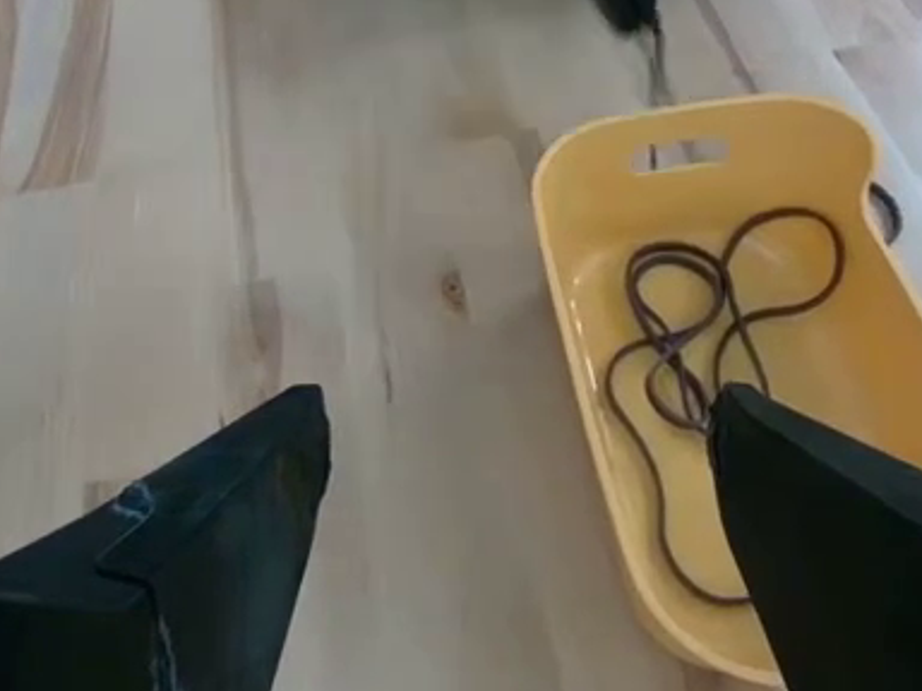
**Question:** My fingers vs the yellow basket at (x=750, y=349): how far apart, left to right? Reply in plain English.
**Answer:** Probably 3.2 inches to the right.

**Question:** would 7 inches of forward travel leave the gripper short of the yellow basket at (x=750, y=349)
(yes/no)
**Answer:** no

